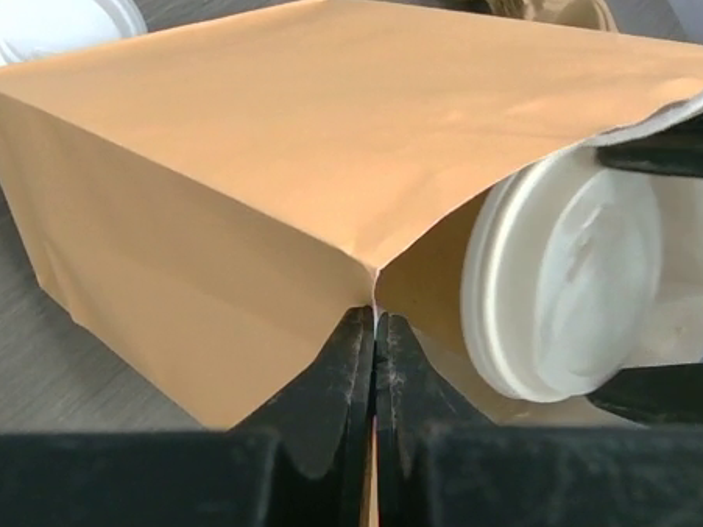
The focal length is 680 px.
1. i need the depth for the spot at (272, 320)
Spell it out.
one hundred seventy-seven millimetres
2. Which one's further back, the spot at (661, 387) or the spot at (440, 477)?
the spot at (661, 387)
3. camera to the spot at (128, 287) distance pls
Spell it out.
two hundred thirty-nine millimetres
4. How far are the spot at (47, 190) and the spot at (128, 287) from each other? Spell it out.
fifty-eight millimetres
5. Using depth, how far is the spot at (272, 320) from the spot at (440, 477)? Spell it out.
one hundred forty-three millimetres
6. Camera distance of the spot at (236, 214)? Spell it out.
one hundred sixty-eight millimetres
